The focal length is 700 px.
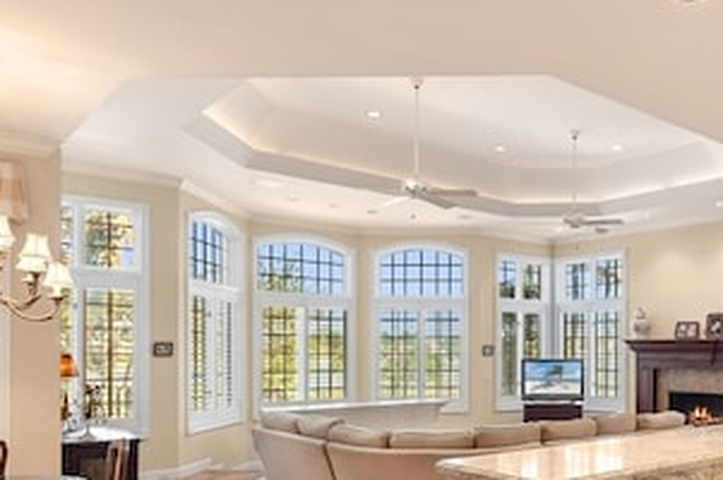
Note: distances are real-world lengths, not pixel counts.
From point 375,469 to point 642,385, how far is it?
519 centimetres

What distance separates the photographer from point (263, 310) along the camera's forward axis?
9.13 m

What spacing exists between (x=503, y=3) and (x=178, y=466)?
6.31 metres

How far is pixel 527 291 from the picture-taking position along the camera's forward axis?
1052 centimetres

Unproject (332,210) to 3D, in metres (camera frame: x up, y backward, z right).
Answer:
(0.33, -8.76, -0.29)

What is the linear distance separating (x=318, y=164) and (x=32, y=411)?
362cm

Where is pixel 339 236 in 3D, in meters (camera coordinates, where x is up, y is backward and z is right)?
(0.02, -9.74, -0.23)

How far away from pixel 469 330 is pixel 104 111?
5767mm

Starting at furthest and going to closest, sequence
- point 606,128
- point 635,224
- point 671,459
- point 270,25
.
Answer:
1. point 635,224
2. point 606,128
3. point 270,25
4. point 671,459

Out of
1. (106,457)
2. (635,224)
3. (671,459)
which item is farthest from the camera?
(635,224)

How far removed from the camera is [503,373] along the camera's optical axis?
10.0 metres

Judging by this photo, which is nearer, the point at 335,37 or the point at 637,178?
the point at 335,37

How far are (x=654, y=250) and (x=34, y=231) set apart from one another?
719 cm

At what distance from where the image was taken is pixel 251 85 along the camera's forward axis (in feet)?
22.2

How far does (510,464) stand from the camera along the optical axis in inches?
96.3

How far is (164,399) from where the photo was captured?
7.43m

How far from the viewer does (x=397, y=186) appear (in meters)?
7.84

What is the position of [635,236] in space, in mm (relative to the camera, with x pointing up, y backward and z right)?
(74, -9292, 3806)

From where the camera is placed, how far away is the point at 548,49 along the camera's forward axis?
9.82 ft

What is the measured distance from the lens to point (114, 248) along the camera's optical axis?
299 inches

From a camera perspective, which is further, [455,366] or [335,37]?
[455,366]

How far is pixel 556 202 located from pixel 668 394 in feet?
9.59

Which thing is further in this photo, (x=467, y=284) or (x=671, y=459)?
(x=467, y=284)
